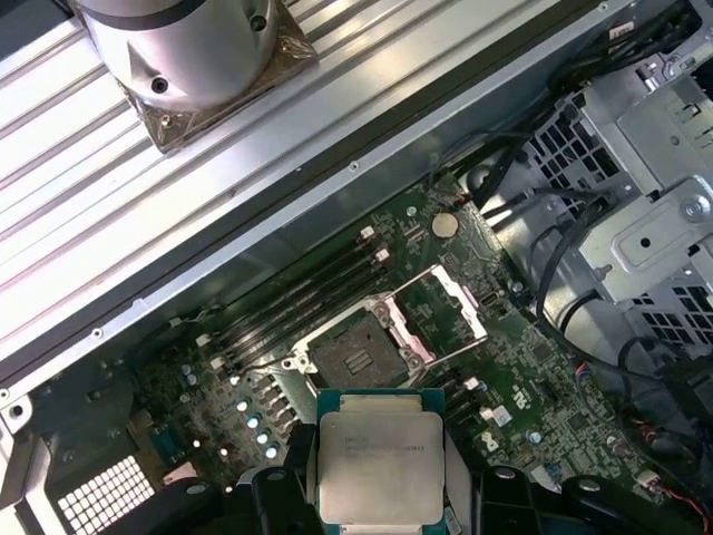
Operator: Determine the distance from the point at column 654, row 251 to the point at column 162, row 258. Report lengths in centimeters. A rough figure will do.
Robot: 27 cm.
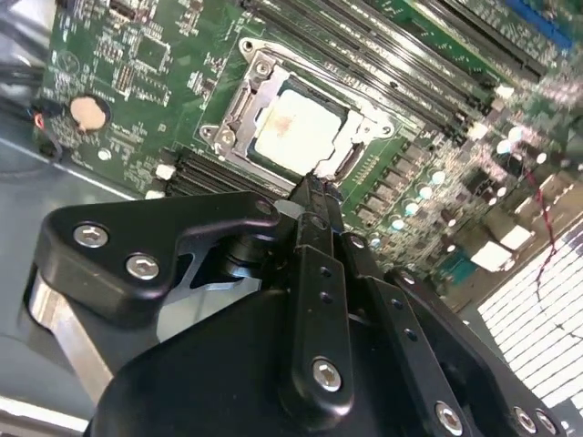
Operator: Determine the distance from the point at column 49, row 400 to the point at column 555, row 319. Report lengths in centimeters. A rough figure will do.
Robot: 24 cm.
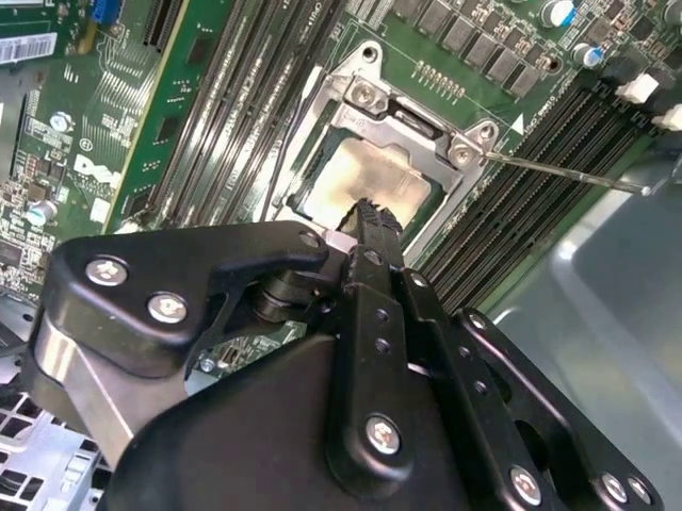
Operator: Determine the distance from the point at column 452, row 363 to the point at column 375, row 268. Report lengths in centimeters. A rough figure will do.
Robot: 4 cm.
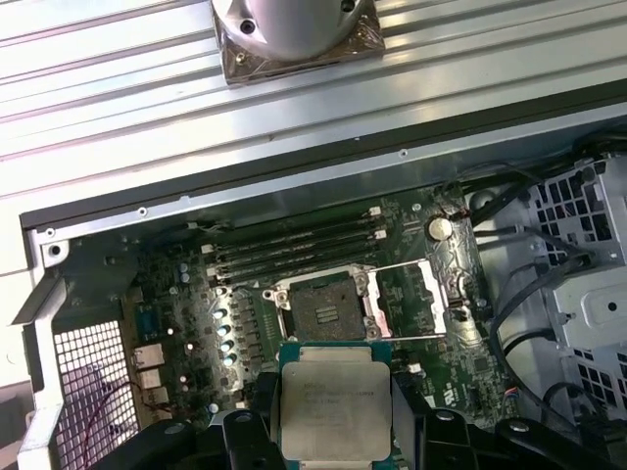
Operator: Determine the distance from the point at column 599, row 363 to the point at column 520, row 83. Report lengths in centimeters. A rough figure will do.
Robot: 26 cm.
